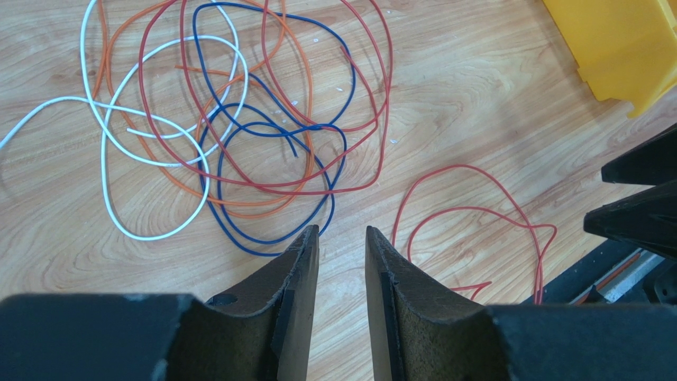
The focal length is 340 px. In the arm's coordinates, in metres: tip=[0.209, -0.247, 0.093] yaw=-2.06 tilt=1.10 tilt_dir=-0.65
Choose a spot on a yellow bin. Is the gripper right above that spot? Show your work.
Yellow bin: pixel (616, 30)
Spot straight below the gripper: (304, 245)
Error right in the picture: about 0.252 m
Error up in the picture: about 0.184 m
Picture right, in the arm's axes = (cos(yaw), sin(yaw)) = (cos(-2.06), sin(-2.06)) = (-0.470, -0.883)
Picture up, in the arm's axes = (-sin(yaw), cos(yaw)) = (0.883, -0.470)
Move = error right * picture right + error up * picture up = 0.252 * (-0.470, -0.883) + 0.184 * (0.883, -0.470) = (0.044, -0.309) m
New position = tip + move = (0.209, -0.247) + (0.044, -0.309) = (0.253, -0.556) m
Length of the move = sqrt(0.044^2 + (-0.309)^2) = 0.312 m
Lined up (within 0.02 m)? 0.312 >= 0.02, so no
